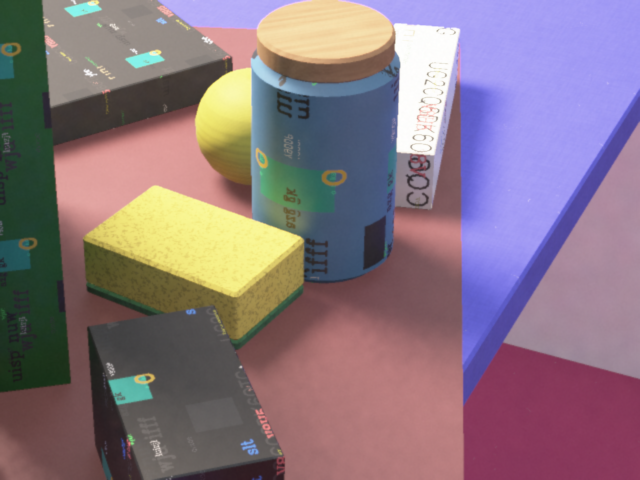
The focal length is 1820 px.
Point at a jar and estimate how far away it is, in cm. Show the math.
Pixel: (327, 133)
Edge pixels: (252, 141), (397, 141)
Size in pixels = 397 - 252 = 145 px
Physical size ≈ 8.1 cm
Depth = focal length * physical size / size in pixels = 1820 * 8.1 / 145 = 101.7 cm
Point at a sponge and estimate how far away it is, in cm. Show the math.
Pixel: (194, 262)
Edge pixels: (93, 229), (292, 302)
Size in pixels = sqrt((292 - 93)^2 + (302 - 229)^2) = 212 px
Physical size ≈ 11.8 cm
Depth = focal length * physical size / size in pixels = 1820 * 11.8 / 212 = 101.3 cm
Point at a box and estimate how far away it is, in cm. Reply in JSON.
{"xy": [423, 109], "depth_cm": 113.7}
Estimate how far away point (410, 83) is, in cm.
116.6
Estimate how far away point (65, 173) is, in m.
1.144
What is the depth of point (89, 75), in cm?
119.2
